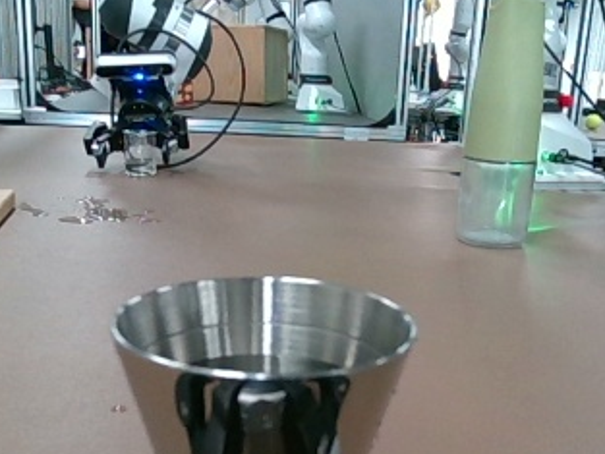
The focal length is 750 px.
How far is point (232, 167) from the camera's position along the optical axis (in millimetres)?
1246

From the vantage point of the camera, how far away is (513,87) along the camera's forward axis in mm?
697

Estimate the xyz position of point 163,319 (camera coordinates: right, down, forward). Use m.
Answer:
(-0.023, 0.016, 0.126)

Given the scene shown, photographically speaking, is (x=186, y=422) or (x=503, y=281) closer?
(x=186, y=422)

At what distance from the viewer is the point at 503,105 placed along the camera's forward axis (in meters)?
0.702

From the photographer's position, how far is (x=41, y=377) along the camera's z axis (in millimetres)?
370

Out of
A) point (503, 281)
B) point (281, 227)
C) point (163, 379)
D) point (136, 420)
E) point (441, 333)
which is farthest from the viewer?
point (281, 227)

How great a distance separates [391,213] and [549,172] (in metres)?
0.387

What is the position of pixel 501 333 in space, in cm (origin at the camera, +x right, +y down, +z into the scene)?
(12.8, 6.8, 47.1)

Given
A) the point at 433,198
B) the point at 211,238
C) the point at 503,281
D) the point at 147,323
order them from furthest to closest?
1. the point at 433,198
2. the point at 211,238
3. the point at 503,281
4. the point at 147,323

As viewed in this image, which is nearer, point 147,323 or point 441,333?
point 147,323

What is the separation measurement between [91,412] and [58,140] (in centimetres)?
132.0

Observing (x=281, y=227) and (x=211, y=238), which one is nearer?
(x=211, y=238)

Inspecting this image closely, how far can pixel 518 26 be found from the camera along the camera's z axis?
69.1 cm

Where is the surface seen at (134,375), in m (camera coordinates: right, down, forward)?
(-0.024, 0.021, 0.107)

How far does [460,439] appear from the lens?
0.324m

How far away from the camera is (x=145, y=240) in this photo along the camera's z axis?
0.688 meters

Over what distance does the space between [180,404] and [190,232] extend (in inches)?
24.93

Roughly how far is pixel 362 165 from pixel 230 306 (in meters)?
1.255

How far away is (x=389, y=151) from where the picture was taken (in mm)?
1670

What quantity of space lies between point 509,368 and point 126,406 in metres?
0.210

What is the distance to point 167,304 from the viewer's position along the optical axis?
0.418 feet

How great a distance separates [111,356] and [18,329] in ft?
0.237
